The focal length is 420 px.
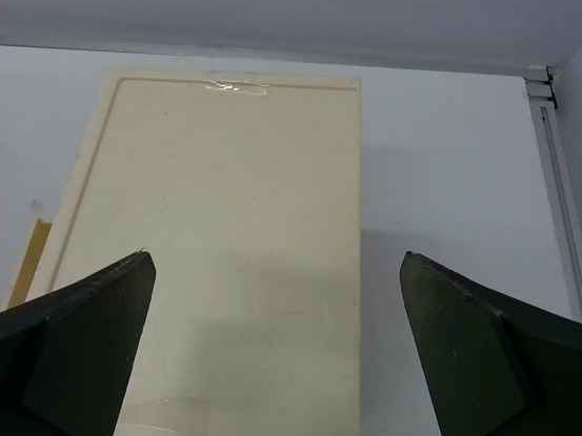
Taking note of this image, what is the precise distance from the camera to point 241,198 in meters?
0.233

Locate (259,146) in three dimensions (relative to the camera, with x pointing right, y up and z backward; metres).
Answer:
(-0.019, 0.043, -0.246)

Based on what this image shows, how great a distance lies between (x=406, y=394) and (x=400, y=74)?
1.343 ft

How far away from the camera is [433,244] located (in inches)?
18.69

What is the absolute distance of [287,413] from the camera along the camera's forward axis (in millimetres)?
189

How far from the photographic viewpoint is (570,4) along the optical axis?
0.501m

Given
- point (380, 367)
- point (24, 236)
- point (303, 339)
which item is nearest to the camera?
point (303, 339)

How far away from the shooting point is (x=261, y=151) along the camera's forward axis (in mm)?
245

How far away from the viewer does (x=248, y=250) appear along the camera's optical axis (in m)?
0.220

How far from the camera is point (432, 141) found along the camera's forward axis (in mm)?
531

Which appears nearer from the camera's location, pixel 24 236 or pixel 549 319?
pixel 549 319

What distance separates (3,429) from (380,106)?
54.3cm

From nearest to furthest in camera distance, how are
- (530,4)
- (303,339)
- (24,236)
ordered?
(303,339) → (24,236) → (530,4)

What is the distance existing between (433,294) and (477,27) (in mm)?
543

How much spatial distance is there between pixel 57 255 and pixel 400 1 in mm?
496

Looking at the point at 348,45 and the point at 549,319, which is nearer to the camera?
the point at 549,319

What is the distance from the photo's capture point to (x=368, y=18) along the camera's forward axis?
0.542 m

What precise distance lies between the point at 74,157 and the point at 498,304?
1.777 ft

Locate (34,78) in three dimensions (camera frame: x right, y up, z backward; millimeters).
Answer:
(-369, 201, -569)

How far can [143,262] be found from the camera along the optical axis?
0.138 metres

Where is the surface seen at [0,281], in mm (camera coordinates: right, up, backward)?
(-326, -71, -450)

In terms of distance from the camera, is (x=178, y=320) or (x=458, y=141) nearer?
(x=178, y=320)

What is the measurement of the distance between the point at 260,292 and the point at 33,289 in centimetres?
11.6
